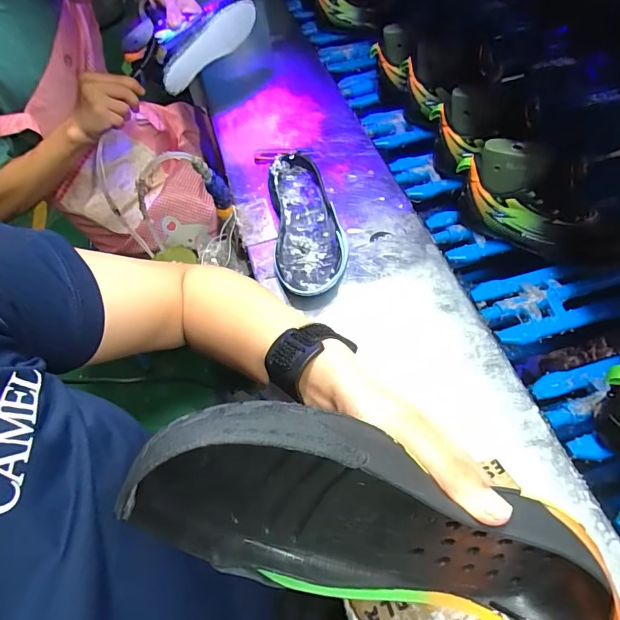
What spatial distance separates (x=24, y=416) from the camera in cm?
18.4

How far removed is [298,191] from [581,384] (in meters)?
0.432

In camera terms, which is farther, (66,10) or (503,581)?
(66,10)

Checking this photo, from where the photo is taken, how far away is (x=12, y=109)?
0.654m

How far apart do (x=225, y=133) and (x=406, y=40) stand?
34.5 cm

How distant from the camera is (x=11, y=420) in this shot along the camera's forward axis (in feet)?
0.586

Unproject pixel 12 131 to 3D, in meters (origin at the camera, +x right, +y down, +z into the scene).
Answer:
(-0.445, -0.268, 0.649)

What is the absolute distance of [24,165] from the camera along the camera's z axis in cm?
69.0

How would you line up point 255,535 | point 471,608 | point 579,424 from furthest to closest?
point 579,424, point 471,608, point 255,535

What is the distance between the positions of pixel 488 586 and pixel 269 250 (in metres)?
0.449

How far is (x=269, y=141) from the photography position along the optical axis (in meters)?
0.717

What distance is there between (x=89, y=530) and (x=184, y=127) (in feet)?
3.118

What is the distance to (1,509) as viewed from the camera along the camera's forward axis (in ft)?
0.538

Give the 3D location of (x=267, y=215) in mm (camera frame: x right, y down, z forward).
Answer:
(-60, -136, 614)

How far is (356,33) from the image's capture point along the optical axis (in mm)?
950

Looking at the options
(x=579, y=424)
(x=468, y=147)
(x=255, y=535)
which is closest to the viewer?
(x=255, y=535)

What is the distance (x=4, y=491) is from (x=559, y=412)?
481 millimetres

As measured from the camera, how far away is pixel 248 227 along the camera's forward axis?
1.994ft

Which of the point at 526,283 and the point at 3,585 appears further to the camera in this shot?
the point at 526,283

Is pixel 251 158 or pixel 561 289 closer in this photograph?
pixel 561 289

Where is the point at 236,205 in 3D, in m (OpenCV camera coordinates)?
(-0.107, -0.153, 0.628)

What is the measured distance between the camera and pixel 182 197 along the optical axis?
84.6 centimetres

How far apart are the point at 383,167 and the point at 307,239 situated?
19.6 centimetres
